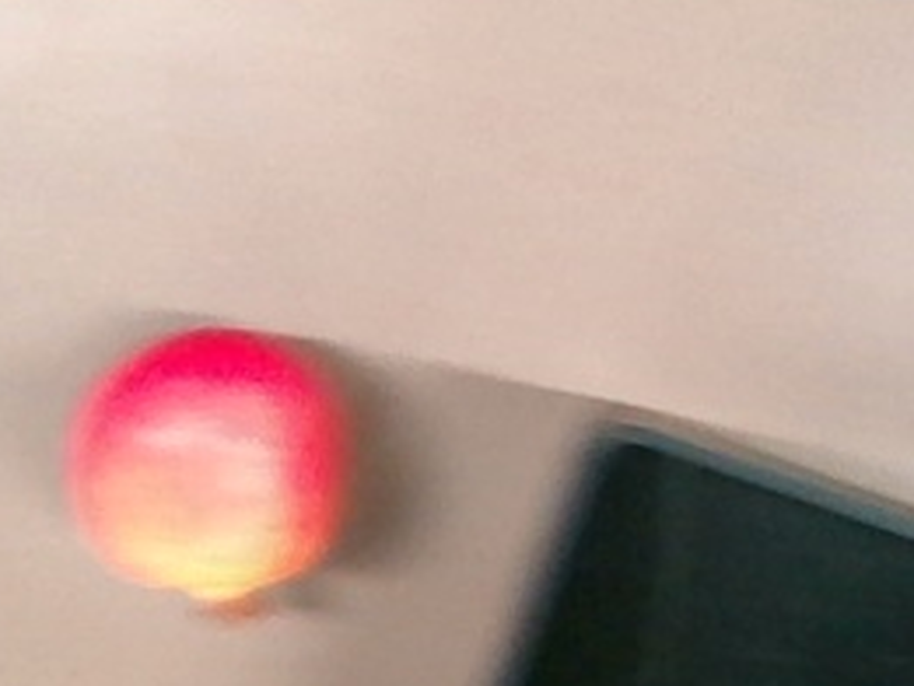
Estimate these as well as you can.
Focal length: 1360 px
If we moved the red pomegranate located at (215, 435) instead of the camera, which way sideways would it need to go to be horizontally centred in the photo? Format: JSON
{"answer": "right"}
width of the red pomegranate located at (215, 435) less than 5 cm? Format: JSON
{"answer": false}
